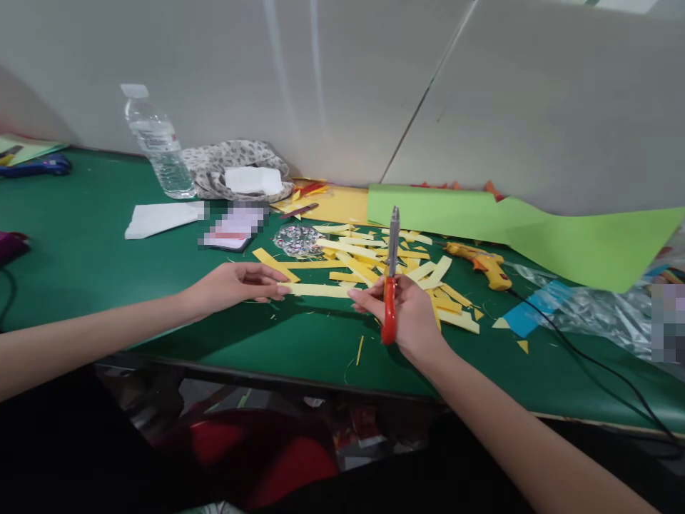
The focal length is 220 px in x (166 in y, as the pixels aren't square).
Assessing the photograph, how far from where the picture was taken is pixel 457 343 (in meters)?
0.324

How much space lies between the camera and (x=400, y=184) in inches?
24.23

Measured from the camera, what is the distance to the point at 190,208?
1.319 ft

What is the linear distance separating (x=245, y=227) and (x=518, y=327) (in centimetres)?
47.3

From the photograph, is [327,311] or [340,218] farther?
[340,218]

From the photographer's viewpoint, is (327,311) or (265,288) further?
(327,311)

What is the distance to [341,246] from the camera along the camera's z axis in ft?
1.306

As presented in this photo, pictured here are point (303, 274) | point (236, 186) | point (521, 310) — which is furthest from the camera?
point (236, 186)

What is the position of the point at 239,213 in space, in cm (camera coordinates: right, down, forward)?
(-19.1, -10.7, 39.3)

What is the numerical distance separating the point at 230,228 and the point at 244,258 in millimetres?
83

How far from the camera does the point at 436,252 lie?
1.518 feet

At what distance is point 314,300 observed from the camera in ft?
1.049

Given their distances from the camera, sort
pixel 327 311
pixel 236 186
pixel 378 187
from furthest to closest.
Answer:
1. pixel 378 187
2. pixel 236 186
3. pixel 327 311

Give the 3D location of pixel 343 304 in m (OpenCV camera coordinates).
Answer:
(0.000, 0.089, 0.320)

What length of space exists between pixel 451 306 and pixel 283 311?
0.244m

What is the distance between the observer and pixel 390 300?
9.00 inches

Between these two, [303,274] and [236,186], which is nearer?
[303,274]

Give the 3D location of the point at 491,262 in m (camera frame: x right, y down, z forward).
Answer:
(0.265, 0.012, 0.447)

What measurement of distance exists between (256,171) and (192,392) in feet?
3.032

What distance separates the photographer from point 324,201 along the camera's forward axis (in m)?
0.526

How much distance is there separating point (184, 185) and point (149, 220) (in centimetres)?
13.1

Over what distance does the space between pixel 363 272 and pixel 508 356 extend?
0.764ft

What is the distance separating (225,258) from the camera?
1.120 ft
